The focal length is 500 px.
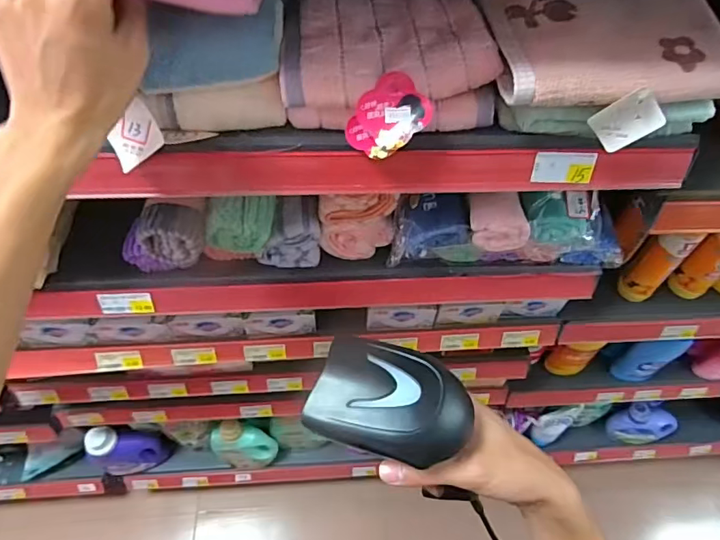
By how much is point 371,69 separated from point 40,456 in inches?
51.95

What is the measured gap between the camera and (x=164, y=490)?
1.359 meters

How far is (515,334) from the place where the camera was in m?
0.773

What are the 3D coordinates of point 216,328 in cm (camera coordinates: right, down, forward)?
(-20.1, 8.2, 71.8)

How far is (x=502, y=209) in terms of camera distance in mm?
538

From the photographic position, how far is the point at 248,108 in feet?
1.381

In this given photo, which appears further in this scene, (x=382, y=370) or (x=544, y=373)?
(x=544, y=373)

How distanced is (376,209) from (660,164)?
293mm

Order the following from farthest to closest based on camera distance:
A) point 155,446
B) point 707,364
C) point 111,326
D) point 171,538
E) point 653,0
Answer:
point 171,538 > point 155,446 > point 707,364 > point 111,326 > point 653,0

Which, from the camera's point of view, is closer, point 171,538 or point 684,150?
point 684,150

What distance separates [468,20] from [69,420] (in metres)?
1.010

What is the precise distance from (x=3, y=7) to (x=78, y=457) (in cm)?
123.4

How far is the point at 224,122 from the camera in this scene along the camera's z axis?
425 millimetres

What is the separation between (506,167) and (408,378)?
24.5 centimetres

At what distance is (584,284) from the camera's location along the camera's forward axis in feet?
2.104

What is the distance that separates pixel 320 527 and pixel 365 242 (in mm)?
1087

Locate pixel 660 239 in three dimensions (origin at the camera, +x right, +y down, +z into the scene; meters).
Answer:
(0.434, -0.044, 0.683)

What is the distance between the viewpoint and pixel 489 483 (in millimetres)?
310

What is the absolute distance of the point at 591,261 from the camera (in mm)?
619

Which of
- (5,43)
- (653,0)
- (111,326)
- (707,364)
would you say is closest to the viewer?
(5,43)

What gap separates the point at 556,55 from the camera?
0.369m

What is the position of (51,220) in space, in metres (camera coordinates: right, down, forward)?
(-0.187, -0.031, 0.315)

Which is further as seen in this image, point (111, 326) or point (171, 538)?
point (171, 538)
